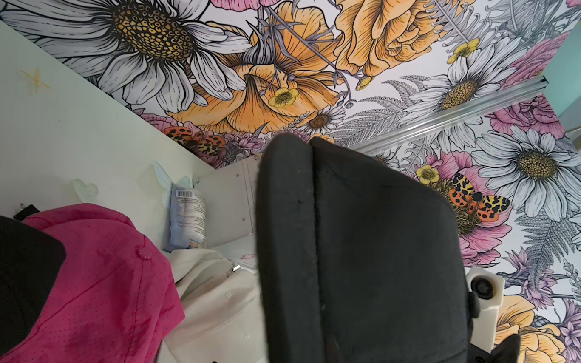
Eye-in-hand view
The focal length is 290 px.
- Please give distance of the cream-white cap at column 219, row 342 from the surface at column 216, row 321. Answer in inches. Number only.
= 1.1
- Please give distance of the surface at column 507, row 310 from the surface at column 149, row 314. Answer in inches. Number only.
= 31.7
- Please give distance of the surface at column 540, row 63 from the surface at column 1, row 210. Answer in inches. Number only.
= 43.2
